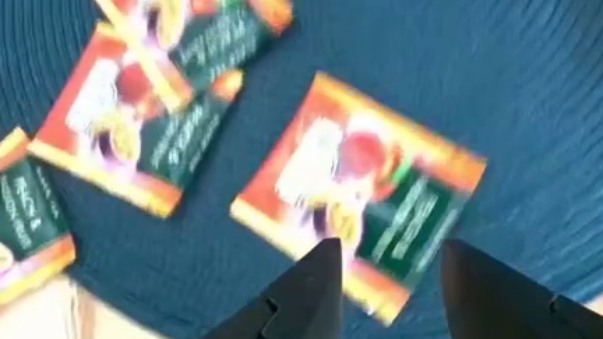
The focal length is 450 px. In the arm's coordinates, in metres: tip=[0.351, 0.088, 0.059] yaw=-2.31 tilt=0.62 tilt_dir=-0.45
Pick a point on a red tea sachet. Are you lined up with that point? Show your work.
Red tea sachet: pixel (359, 198)
Going straight down, the gripper lands at: (414, 266)
Offset right in the image ~ -0.020 m
Offset up in the image ~ 0.025 m
Image right, in the arm's axes = (cos(yaw), sin(yaw)) = (cos(-2.31), sin(-2.31)) = (-0.674, -0.739)
Image up, in the arm's axes = (-sin(yaw), cos(yaw)) = (0.739, -0.674)
Move = offset right * image right + offset up * image up = -0.020 * (-0.674, -0.739) + 0.025 * (0.739, -0.674) = (0.032, -0.002) m
Target = tip + move = (0.351, 0.088) + (0.032, -0.002) = (0.383, 0.086) m
Distance to move = sqrt(0.032**2 + (-0.002)**2) = 0.032 m
Lined up (within 0.02 m)? 0.032 >= 0.02, so no
